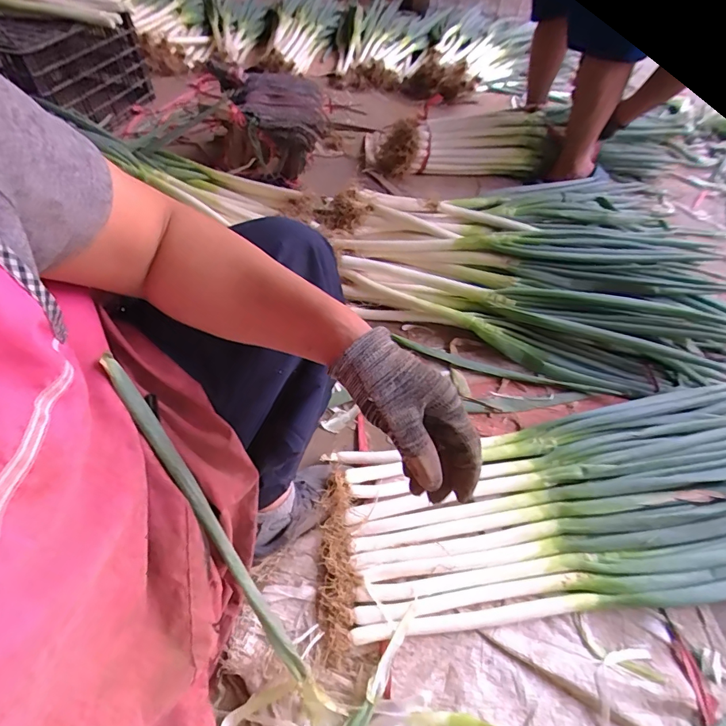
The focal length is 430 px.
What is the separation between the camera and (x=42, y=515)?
23.3 centimetres

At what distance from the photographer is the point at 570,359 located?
0.860 meters

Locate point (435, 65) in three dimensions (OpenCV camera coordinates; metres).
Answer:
(0.282, -1.165, 1.674)

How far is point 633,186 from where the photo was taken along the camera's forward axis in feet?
4.247

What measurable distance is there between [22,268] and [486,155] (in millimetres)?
1318

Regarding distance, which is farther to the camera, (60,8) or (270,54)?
(270,54)

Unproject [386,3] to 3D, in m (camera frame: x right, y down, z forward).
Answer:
(0.115, -1.730, 2.058)

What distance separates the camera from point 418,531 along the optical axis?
0.652m

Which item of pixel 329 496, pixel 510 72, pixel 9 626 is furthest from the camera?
pixel 510 72

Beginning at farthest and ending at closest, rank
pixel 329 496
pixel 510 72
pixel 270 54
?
1. pixel 510 72
2. pixel 270 54
3. pixel 329 496

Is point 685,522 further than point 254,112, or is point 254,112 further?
point 254,112

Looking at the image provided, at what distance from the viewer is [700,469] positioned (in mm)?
695

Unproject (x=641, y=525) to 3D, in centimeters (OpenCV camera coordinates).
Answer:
(42.5, 24.8, 65.2)

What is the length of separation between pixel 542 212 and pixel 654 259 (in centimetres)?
25.5

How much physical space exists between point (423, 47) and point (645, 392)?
1723mm

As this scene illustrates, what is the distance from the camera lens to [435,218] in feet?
3.311

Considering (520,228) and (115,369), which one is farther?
(520,228)

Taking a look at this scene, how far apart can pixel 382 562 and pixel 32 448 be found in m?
0.513

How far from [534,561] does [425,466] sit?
0.474 metres

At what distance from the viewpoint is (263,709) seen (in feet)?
1.669

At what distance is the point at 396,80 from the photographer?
1.754 metres

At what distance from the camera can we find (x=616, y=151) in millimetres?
1233

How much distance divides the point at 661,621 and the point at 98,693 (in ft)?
2.324
